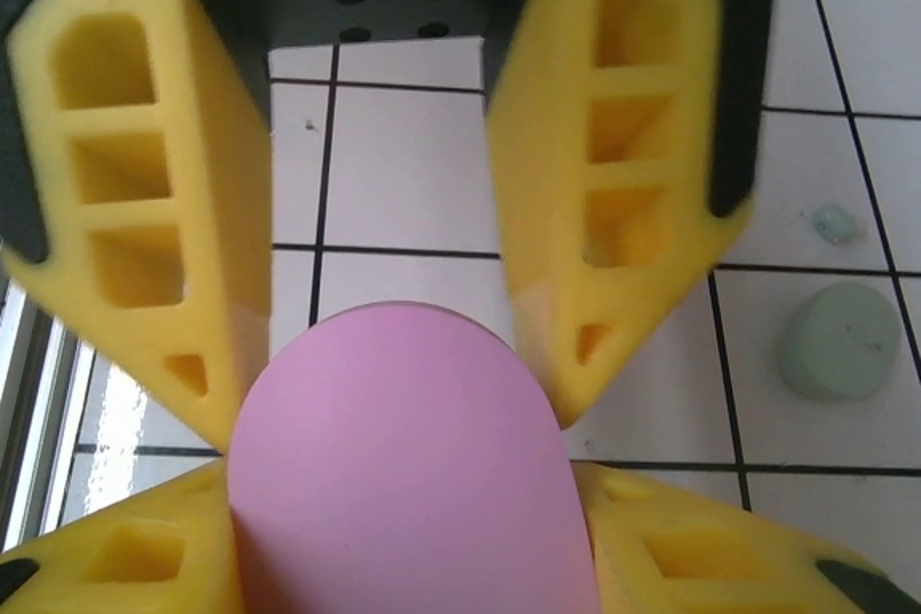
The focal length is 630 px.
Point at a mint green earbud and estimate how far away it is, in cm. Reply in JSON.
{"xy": [841, 341], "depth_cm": 28.6}
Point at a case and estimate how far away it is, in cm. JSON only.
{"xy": [410, 499], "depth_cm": 7.0}
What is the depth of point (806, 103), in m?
0.37
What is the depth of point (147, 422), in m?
0.28
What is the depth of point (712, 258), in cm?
7.9
